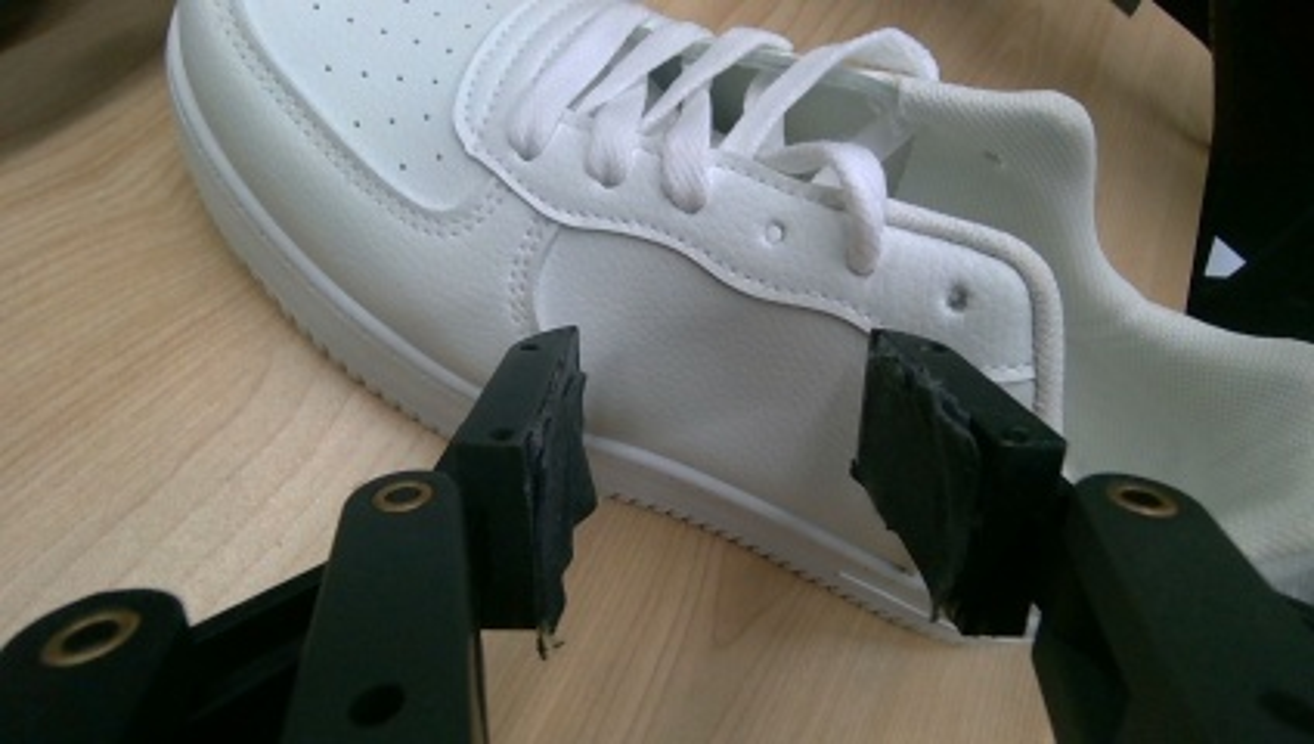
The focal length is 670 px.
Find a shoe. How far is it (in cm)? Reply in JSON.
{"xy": [503, 168], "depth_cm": 13.0}
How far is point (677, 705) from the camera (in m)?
0.160
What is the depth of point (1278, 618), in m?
0.054
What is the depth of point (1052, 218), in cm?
14.1
